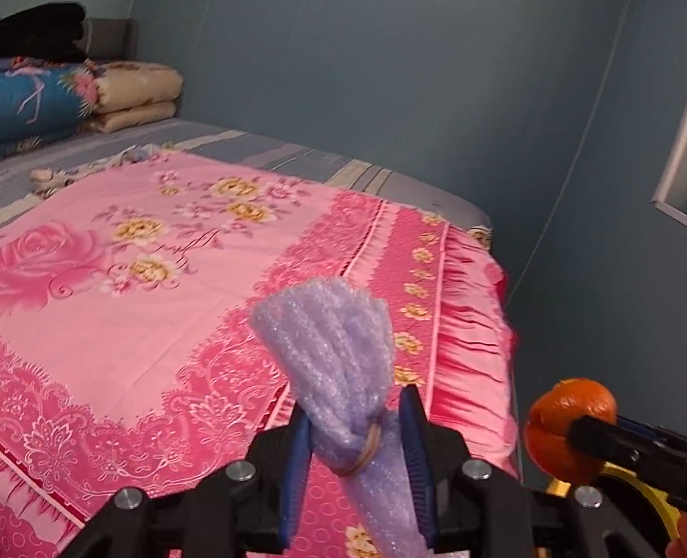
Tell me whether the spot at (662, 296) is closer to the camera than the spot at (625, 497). No.
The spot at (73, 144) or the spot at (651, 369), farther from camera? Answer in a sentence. Given the spot at (73, 144) and the spot at (651, 369), the farther one from the lens is the spot at (73, 144).
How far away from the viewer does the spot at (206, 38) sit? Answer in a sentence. The z-distance from the camera to the spot at (206, 38) is 168.4 cm.
